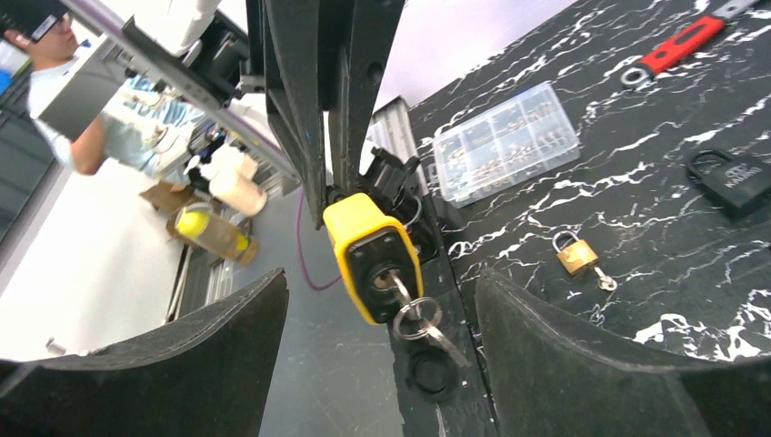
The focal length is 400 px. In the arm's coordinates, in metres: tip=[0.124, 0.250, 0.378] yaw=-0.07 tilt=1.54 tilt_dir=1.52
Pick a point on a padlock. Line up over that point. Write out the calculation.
Padlock: at (737, 182)
Going straight down, the gripper lands at: (381, 273)
Offset right in the picture ~ 0.224 m
Offset up in the picture ~ 0.196 m
Picture right, in the arm's axes = (cos(yaw), sin(yaw)) = (cos(-0.07), sin(-0.07)) = (0.998, -0.070)
Picture up, in the arm's axes = (-sin(yaw), cos(yaw)) = (0.070, 0.998)
Move = offset right * picture right + offset up * picture up = 0.224 * (0.998, -0.070) + 0.196 * (0.070, 0.998) = (0.237, 0.180) m
Goal = tip + move = (0.124, 0.250) + (0.237, 0.180) = (0.361, 0.430) m
Length of the move = sqrt(0.237**2 + 0.180**2) = 0.298 m
Lined up before moving (within 0.02 m)? 0.298 >= 0.02, so no
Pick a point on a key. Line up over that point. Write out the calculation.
Key: at (605, 282)
Going straight down, the gripper lands at: (381, 273)
Offset right in the picture ~ 0.074 m
Offset up in the picture ~ 0.141 m (measured parallel to the ground, though from here the point appears below the landing spot)
Picture right, in the arm's axes = (cos(yaw), sin(yaw)) = (cos(-0.07), sin(-0.07)) = (0.998, -0.070)
Picture up, in the arm's axes = (-sin(yaw), cos(yaw)) = (0.070, 0.998)
Move = offset right * picture right + offset up * picture up = 0.074 * (0.998, -0.070) + 0.141 * (0.070, 0.998) = (0.084, 0.136) m
Goal = tip + move = (0.124, 0.250) + (0.084, 0.136) = (0.208, 0.386) m
Length of the move = sqrt(0.084**2 + 0.136**2) = 0.160 m
Lined up before moving (within 0.02 m)? 0.160 >= 0.02, so no
